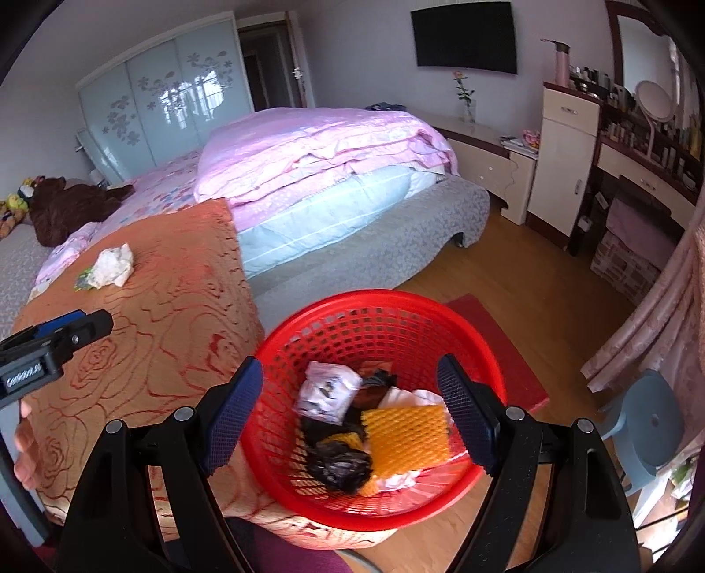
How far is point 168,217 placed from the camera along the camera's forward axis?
376 mm

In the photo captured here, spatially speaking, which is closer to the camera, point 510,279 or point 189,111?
point 510,279

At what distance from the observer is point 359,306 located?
0.26 metres

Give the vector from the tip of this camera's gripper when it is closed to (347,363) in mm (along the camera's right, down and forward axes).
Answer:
(-4, 45, 166)

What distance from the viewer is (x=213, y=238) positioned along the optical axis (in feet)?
1.01

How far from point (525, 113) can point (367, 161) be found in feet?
4.08

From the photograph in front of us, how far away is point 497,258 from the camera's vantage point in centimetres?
106.6

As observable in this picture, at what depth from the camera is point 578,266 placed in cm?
95.5

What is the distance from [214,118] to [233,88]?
18.55 inches

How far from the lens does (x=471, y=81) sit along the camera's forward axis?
50.83 inches

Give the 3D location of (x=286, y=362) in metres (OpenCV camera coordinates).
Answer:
(-0.060, 0.068, 0.245)

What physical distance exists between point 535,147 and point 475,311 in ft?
3.65

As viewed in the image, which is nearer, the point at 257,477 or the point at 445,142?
the point at 257,477

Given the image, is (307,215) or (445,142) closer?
(307,215)

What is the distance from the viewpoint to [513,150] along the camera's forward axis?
40.61 inches

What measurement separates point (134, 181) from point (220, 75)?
6.405 feet

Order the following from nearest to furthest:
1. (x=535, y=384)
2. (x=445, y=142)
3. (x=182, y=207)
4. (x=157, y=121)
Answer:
(x=535, y=384), (x=182, y=207), (x=445, y=142), (x=157, y=121)

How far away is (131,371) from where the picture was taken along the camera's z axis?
0.530 ft

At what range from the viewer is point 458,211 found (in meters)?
0.93

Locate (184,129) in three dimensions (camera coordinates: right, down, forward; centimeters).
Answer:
(-211.1, -205.1, 253.7)

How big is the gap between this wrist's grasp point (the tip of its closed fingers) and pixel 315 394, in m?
0.11

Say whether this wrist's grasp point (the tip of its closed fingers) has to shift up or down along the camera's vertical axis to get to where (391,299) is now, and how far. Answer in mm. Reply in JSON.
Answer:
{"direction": "up", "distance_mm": 29}

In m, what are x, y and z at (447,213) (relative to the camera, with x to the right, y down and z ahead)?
(0.352, -0.277, 0.906)

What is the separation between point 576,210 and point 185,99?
3.96m

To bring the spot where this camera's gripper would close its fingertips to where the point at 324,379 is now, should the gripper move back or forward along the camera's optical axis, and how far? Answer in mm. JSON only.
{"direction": "forward", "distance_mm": 95}

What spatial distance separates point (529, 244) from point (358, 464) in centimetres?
131.3

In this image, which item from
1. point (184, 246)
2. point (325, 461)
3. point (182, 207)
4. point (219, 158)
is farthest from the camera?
point (182, 207)
